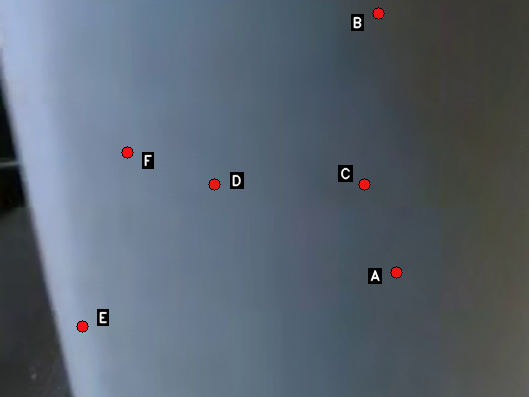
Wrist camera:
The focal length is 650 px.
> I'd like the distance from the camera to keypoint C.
That's 4.7 centimetres.
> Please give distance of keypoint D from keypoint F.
I get 0.8 centimetres.
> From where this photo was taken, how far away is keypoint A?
It's 4.9 centimetres away.
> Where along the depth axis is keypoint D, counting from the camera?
The depth is 4.9 centimetres.
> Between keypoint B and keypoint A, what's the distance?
Best guess: 1.9 centimetres.
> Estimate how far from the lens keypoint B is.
It's about 4.2 centimetres away.
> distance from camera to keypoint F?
5.0 centimetres, roughly.
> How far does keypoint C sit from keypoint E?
Around 3.1 centimetres, point to point.
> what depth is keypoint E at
About 6.1 centimetres from the camera.
